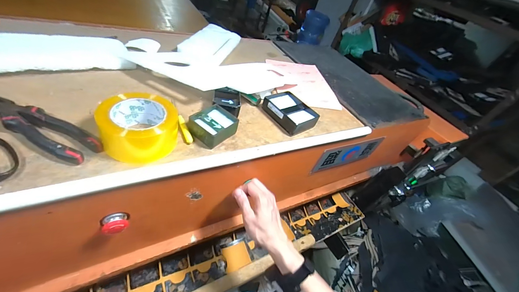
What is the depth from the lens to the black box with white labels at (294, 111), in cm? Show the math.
Edge pixels: (272, 94), (308, 129)
Real size parallel to the image plane ≈ 12.1 cm
Size in pixels = √((308 − 272)² + (129 − 94)²) = 50 px
Focal length ≈ 220 px
Distance from the camera = focal length × real size ÷ size in pixels = 220 × 12.1 ÷ 50 = 53.2 cm
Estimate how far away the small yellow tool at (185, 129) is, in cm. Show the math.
Edge pixels: (178, 115), (190, 144)
Real size parallel to the image plane ≈ 5.8 cm
Size in pixels = √((190 − 178)² + (144 − 115)²) = 31 px
Distance from the camera = focal length × real size ÷ size in pixels = 220 × 5.8 ÷ 31 = 41.2 cm
